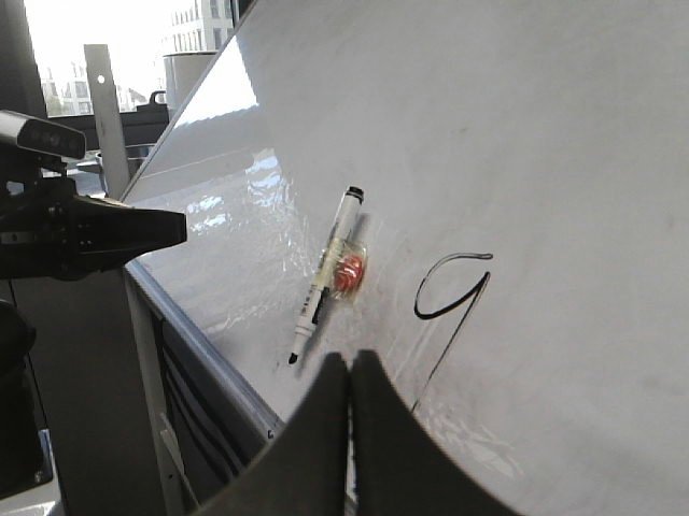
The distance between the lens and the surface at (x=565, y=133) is 320 mm.
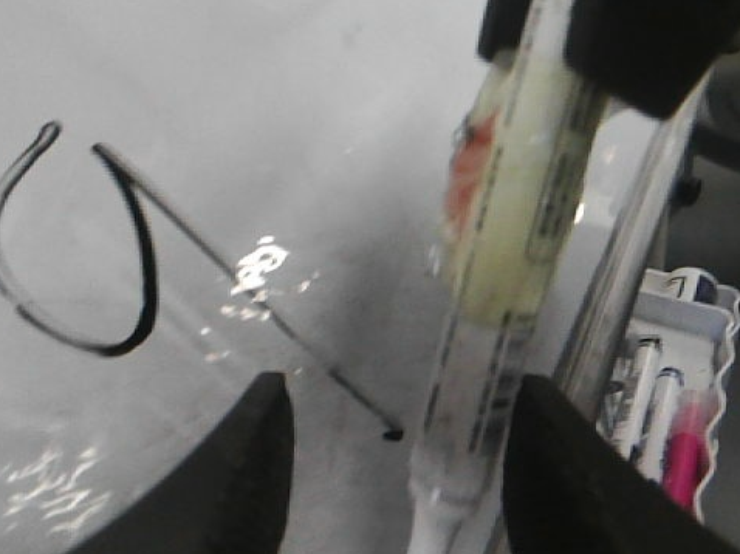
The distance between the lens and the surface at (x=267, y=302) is 205 mm.
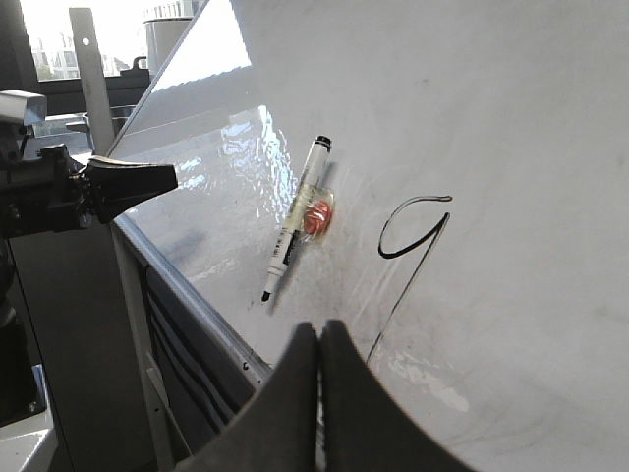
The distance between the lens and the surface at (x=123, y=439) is 1169 mm.
